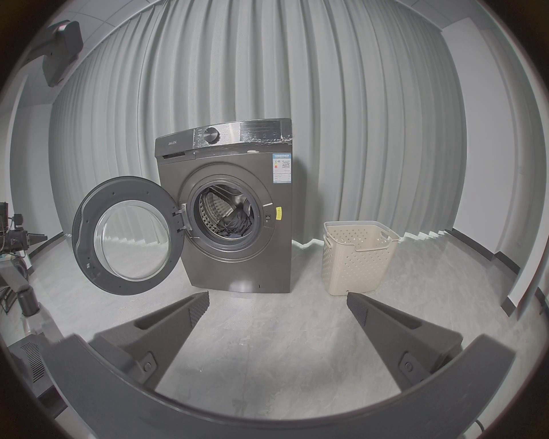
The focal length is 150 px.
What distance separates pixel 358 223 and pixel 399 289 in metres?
0.507

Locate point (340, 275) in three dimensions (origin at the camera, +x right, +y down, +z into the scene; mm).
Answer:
(333, 282, 680)

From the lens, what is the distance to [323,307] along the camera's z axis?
68.2 centimetres

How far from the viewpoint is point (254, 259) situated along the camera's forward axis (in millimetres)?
688

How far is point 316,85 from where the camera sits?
0.821 meters

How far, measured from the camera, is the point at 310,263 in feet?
3.394

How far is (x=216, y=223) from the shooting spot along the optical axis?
2.573ft

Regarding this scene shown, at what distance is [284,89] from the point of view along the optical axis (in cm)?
82.0

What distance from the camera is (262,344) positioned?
514mm

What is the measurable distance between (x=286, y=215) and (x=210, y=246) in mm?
397

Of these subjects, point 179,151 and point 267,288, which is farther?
point 267,288

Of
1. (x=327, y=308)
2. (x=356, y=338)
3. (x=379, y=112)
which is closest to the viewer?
(x=356, y=338)

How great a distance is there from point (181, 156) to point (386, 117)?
1.420 meters

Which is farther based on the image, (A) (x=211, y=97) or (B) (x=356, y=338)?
(A) (x=211, y=97)

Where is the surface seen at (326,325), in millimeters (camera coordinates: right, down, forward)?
(248, 498, 584)

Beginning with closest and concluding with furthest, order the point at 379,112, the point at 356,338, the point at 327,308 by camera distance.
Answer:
the point at 356,338
the point at 327,308
the point at 379,112

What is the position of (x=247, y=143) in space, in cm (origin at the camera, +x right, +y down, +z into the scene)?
(-9.6, -27.4, 49.7)

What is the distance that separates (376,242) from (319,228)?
0.506m

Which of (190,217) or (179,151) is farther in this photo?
(190,217)

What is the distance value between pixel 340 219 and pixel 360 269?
62.4 centimetres

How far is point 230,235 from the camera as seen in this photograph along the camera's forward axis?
0.780 meters

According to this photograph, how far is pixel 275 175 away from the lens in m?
0.544

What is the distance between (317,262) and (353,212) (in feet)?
1.763
